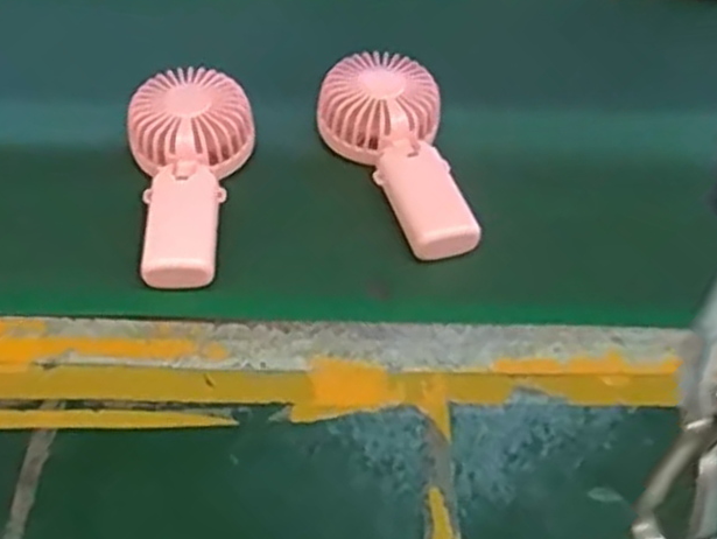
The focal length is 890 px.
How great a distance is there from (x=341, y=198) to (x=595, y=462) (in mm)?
253

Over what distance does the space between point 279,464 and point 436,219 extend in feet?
0.633

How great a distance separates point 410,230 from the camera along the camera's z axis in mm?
573

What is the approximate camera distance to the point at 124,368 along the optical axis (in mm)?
507

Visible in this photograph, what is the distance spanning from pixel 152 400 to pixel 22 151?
249 mm

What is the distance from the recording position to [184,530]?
443 mm

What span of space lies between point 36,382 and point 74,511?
8.4 centimetres

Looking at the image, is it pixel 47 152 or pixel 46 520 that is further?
pixel 47 152

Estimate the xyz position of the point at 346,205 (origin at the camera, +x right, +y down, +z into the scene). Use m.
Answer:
(-0.008, -0.044, 0.620)

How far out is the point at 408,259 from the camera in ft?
1.922

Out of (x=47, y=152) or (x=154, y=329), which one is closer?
(x=154, y=329)

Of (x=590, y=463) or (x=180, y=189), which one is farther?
(x=180, y=189)

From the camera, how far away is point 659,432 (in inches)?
19.25

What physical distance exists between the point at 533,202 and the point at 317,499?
297 millimetres

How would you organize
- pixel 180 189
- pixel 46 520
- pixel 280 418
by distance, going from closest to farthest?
pixel 46 520
pixel 280 418
pixel 180 189

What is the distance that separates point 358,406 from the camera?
0.496m

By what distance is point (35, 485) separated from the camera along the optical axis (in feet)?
1.504

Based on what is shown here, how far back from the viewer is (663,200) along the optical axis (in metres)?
0.633

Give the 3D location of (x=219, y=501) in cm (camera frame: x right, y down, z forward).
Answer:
(-7.1, 11.9, 45.3)

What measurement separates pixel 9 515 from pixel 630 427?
0.331 metres

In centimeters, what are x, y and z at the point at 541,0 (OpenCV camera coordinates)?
(16.1, -23.7, 78.6)

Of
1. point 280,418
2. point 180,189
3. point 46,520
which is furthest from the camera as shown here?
point 180,189

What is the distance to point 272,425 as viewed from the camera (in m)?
0.487
